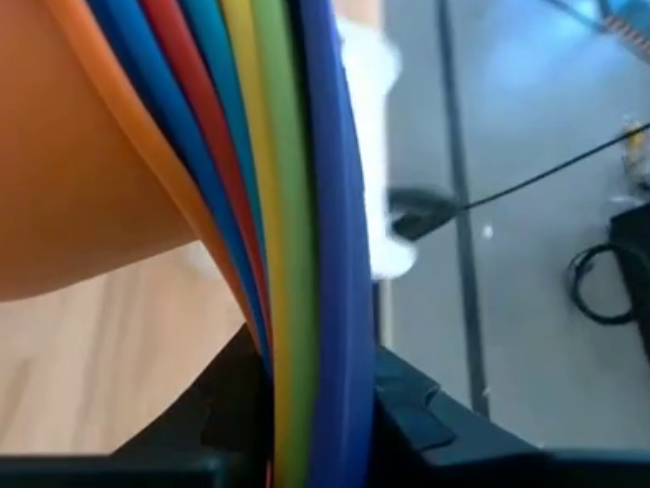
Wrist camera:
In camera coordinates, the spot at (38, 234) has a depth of 0.066 m.
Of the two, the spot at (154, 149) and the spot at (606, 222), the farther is the spot at (606, 222).
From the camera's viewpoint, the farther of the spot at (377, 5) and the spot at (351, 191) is the spot at (377, 5).
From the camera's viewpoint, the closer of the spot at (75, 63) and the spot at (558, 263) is the spot at (75, 63).
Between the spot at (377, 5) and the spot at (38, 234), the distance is 0.562 m.
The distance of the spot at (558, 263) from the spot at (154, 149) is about 2.187 m.
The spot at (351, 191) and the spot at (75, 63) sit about 0.035 m from each other.
